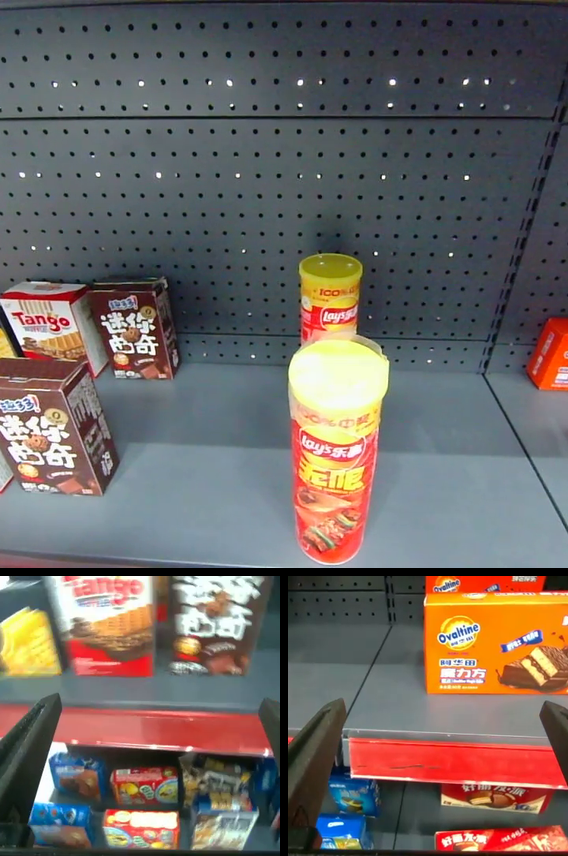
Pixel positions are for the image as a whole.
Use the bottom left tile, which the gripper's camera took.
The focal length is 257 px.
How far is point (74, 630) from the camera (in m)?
0.278
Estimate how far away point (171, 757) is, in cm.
62.7
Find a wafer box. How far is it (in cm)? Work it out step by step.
Position in the image: (105, 622)
Endpoints: (59, 626), (153, 626)
Apparent span = 153 - 59 = 94 px
Actual span ≈ 10.3 cm
Distance = focal length * actual span / apparent span = 257 * 10.3 / 94 = 28.2 cm
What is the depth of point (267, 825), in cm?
57.5
